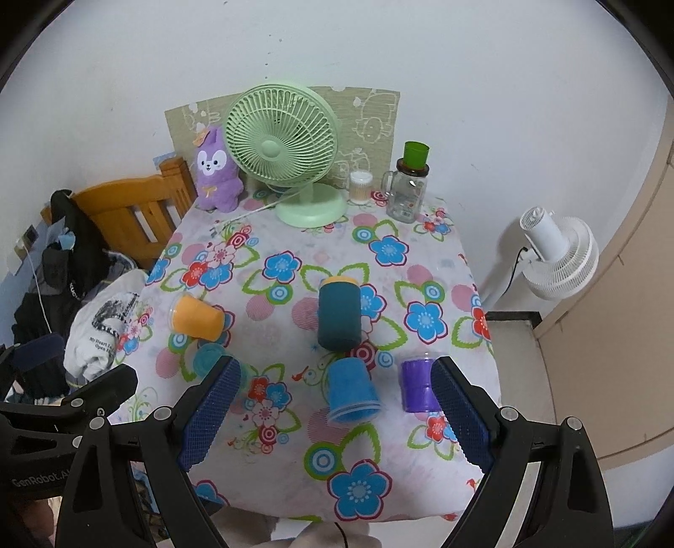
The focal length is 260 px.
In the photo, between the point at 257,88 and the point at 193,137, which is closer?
the point at 257,88

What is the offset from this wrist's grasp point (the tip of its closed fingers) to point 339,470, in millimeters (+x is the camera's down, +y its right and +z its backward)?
(209, 5, -159)

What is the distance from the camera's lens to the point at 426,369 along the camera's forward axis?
0.32m

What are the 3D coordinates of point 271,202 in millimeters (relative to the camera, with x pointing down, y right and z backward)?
(-223, -167, -639)

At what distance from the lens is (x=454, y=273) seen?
498 millimetres

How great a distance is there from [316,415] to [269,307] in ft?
0.66

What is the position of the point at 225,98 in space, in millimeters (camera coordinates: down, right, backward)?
(-460, -265, -462)

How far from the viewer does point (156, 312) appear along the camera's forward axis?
0.43 m

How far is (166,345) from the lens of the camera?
1.288ft

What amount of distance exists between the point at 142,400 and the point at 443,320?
0.55m

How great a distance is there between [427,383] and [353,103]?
1.922 feet

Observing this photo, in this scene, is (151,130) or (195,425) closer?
(195,425)

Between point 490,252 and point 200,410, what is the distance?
3.256 ft

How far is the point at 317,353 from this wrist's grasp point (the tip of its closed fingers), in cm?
27.7

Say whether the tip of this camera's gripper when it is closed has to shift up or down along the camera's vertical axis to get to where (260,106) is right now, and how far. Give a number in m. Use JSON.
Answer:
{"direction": "up", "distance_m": 0.323}

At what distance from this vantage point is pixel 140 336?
40.0cm

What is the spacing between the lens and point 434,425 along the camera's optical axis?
324 millimetres

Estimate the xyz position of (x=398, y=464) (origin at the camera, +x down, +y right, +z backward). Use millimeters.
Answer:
(243, 87, -291)

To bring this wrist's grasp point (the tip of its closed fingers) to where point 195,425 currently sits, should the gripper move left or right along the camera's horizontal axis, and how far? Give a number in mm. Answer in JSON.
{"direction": "left", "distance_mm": 49}

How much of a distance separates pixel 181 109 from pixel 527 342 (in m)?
1.82

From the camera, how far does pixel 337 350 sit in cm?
38.6

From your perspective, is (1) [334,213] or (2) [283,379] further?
(1) [334,213]

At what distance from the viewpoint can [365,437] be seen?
1.040ft

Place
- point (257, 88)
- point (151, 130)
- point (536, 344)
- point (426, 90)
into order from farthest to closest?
point (536, 344)
point (151, 130)
point (426, 90)
point (257, 88)

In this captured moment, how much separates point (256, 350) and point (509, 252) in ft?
3.03

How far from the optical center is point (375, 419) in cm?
33.3

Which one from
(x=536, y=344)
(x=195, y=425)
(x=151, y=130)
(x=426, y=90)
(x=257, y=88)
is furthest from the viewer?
(x=536, y=344)
